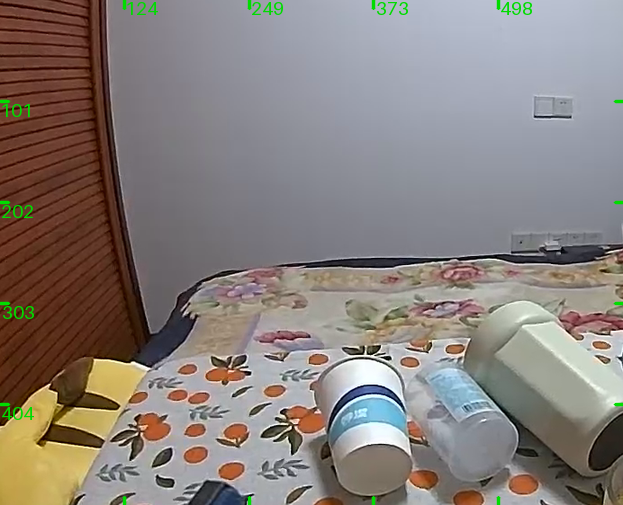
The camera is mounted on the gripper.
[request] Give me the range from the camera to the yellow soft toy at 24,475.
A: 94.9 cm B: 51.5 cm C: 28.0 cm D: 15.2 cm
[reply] B: 51.5 cm
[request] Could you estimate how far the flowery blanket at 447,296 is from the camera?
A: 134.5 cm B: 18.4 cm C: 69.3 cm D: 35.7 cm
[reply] A: 134.5 cm
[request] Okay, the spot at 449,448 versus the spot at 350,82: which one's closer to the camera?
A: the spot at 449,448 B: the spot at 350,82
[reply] A: the spot at 449,448
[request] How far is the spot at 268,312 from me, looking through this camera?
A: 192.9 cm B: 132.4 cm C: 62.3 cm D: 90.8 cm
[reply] B: 132.4 cm
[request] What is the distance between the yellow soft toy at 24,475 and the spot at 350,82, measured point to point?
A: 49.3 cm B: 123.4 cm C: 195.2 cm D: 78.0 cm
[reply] C: 195.2 cm
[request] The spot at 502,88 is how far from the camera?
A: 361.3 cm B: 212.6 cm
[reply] B: 212.6 cm
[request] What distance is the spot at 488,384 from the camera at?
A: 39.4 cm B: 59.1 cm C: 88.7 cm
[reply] A: 39.4 cm
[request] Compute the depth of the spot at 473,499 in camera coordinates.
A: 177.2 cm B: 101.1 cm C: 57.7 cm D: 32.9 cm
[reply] D: 32.9 cm
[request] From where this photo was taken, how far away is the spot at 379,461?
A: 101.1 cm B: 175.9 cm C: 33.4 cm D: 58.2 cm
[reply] C: 33.4 cm
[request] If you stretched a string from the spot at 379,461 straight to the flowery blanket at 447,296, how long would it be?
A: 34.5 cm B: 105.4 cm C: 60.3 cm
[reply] B: 105.4 cm
